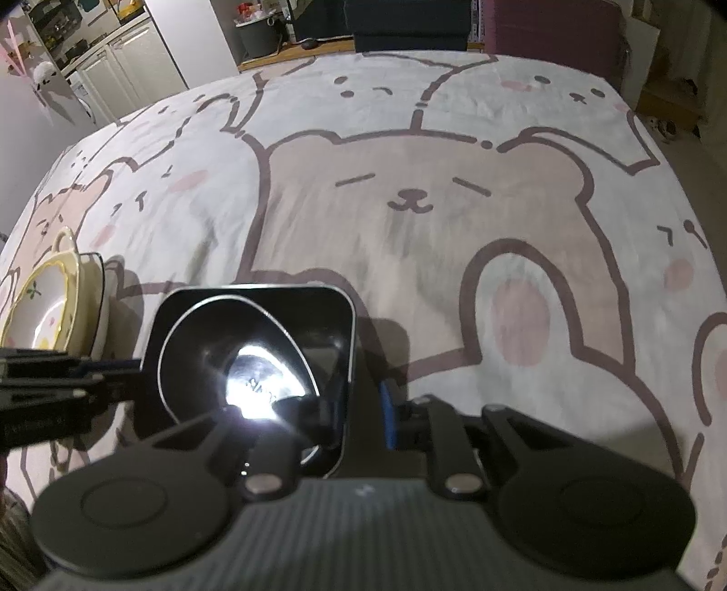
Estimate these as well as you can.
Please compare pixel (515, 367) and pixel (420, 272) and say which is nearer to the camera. pixel (515, 367)
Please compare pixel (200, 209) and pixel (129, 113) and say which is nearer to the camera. pixel (200, 209)
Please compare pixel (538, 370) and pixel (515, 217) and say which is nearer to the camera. pixel (538, 370)
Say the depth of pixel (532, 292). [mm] 213
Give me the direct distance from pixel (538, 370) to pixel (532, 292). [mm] 56
